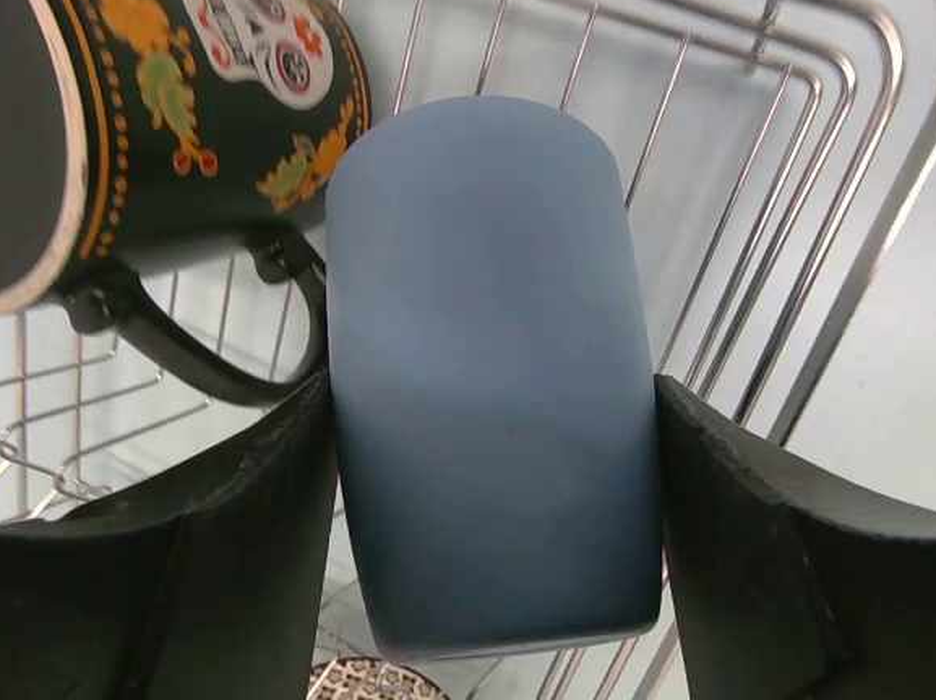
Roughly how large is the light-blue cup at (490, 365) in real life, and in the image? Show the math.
True span ~ 10.8 cm
Edge pixels: (464, 97), (519, 650)
Span in the image = sqrt((519 - 464)**2 + (650 - 97)**2) = 556 px
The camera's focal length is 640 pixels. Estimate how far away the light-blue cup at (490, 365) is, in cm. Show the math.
Depth = focal length * true span / span in the image = 640 * 10.8 / 556 = 12.4 cm
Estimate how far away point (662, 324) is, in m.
0.23
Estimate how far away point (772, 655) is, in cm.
8.2
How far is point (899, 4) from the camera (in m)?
0.18
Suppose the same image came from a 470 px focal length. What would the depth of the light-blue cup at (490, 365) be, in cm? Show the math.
Depth = focal length * true span / span in the image = 470 * 10.8 / 556 = 9.1 cm
